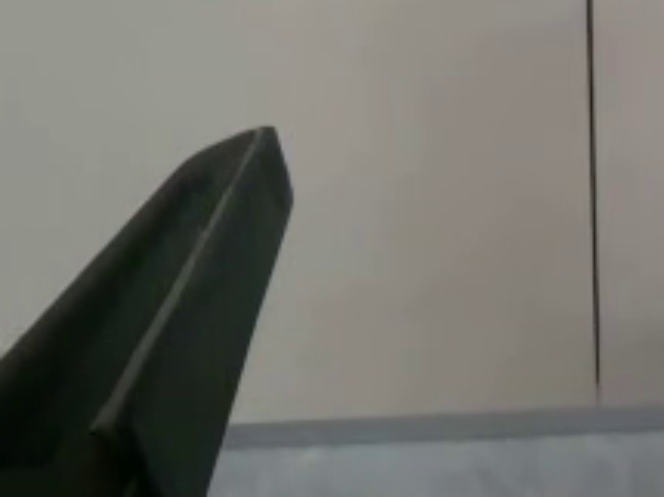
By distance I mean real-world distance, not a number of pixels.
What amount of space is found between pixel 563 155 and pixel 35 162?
280 millimetres

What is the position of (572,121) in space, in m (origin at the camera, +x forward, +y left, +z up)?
(0.524, -0.128, 0.068)

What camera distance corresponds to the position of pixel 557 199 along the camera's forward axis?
56.7 centimetres

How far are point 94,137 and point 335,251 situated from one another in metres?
0.145

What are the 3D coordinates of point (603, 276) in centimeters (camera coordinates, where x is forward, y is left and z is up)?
(60.8, -16.8, -1.8)

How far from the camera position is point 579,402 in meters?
0.707

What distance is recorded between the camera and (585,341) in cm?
65.6

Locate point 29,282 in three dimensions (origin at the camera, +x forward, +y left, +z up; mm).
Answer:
(659, 171, -19)

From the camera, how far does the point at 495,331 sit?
2.161ft

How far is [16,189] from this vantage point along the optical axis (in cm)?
60.3

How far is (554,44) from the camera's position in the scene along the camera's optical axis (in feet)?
1.607

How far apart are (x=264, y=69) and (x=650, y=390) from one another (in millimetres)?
357

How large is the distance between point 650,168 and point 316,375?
0.914ft

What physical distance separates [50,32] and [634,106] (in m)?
0.289

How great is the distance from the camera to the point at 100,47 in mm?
527

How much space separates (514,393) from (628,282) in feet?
0.447

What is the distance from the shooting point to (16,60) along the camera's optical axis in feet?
1.763

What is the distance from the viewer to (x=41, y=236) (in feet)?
2.062
